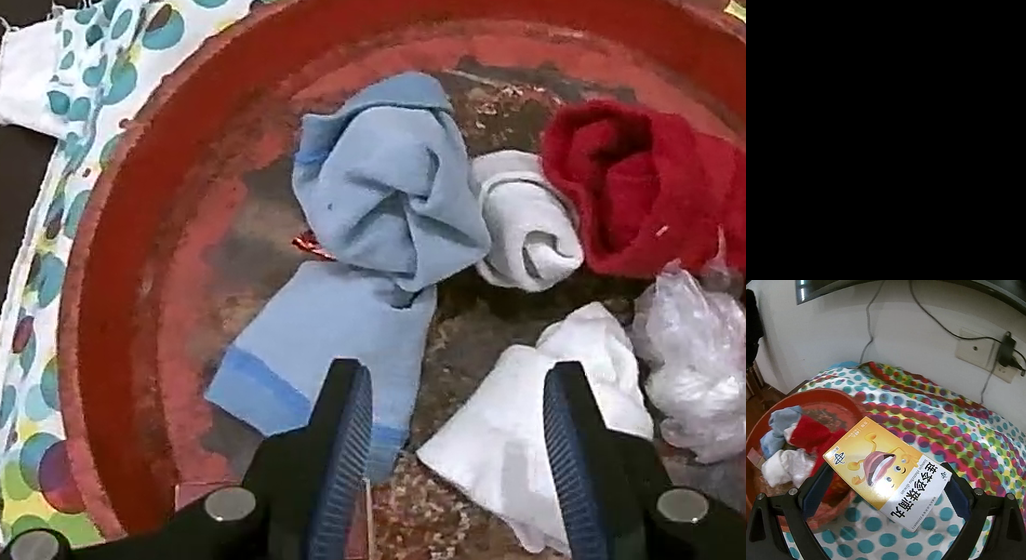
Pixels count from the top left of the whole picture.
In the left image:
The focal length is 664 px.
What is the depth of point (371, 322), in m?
0.204
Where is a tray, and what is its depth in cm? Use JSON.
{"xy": [121, 277], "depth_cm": 23.7}
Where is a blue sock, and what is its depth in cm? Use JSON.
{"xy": [370, 233], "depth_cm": 19.6}
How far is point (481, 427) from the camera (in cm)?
19.4
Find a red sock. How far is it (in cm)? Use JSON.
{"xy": [694, 201], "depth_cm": 20.2}
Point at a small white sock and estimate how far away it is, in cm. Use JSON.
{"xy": [522, 223], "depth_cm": 20.8}
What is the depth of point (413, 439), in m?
0.226
